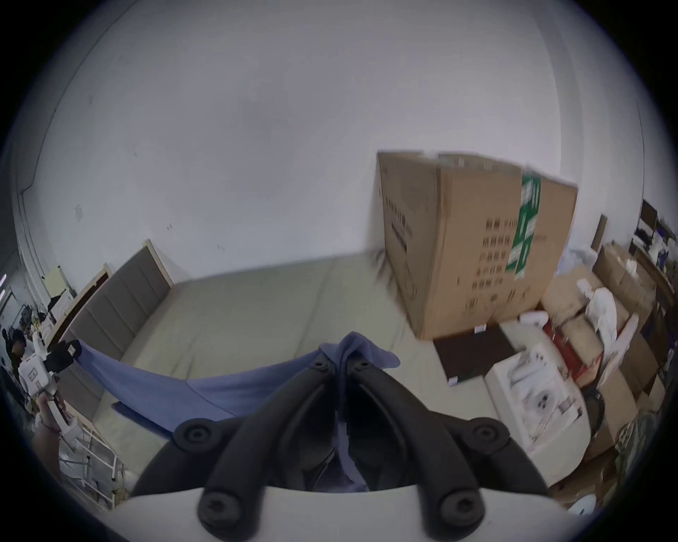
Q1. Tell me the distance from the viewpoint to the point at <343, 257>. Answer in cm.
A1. about 107.0 centimeters

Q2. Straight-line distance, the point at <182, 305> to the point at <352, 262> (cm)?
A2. about 100.6 centimeters

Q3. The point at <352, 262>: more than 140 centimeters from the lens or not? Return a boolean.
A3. false

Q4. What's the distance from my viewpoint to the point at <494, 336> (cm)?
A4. about 51.9 centimeters

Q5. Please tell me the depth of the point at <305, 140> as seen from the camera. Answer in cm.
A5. about 77.4 centimeters

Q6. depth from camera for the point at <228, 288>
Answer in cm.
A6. about 98.8 centimeters

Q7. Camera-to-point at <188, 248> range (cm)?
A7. about 103.8 centimeters

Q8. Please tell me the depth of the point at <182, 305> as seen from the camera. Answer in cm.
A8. about 92.1 centimeters

